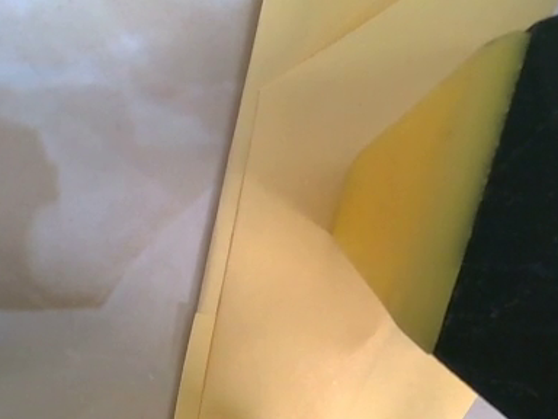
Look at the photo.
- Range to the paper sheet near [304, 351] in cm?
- approximately 10.1 centimetres
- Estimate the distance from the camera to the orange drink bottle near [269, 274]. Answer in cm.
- orange drink bottle not visible
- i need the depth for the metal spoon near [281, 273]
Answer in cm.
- no metal spoon in view
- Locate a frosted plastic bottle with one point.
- frosted plastic bottle not found
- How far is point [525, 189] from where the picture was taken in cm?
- approximately 4.7 centimetres
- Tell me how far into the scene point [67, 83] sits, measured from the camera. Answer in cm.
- approximately 7.5 centimetres
